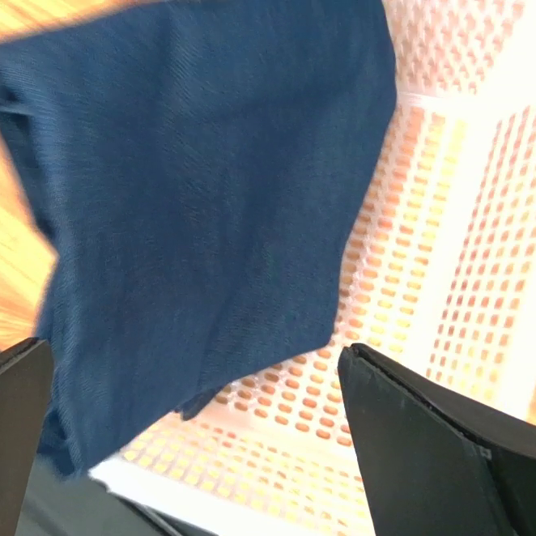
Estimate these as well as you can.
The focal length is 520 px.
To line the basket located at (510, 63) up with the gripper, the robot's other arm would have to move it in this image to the left.
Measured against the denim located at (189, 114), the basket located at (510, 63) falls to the right in the image.
